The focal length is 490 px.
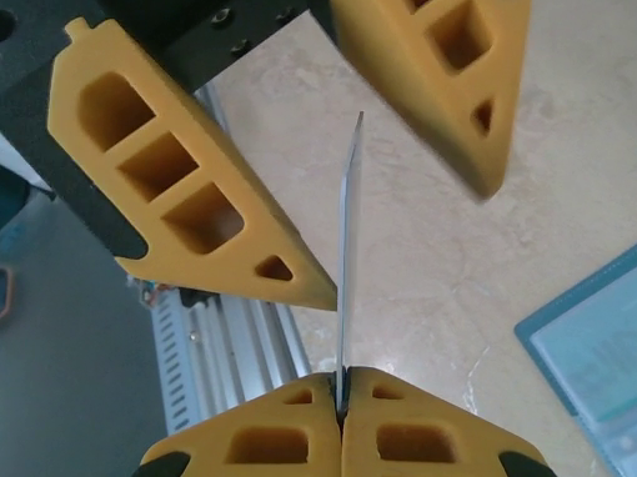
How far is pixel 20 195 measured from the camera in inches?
31.86

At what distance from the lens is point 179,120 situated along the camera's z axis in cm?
8.2

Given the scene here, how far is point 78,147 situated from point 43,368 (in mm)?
626

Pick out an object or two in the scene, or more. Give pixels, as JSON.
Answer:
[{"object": "teal card", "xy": [347, 232]}]

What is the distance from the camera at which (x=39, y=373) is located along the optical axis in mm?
610

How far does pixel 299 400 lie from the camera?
81 millimetres

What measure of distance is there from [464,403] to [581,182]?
0.524 ft

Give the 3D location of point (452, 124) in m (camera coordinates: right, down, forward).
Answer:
(0.026, -0.022, 0.091)

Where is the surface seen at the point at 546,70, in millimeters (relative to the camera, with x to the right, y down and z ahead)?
(169, -124, 349)

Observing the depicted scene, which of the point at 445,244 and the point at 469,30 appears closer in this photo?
the point at 469,30

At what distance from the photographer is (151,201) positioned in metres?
0.09

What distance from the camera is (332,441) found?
0.220 ft

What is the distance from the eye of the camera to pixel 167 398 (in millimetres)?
463

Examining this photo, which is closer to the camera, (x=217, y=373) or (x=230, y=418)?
(x=230, y=418)

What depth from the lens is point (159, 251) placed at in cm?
8.6

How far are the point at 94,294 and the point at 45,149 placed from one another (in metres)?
0.57

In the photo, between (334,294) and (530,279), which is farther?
(530,279)
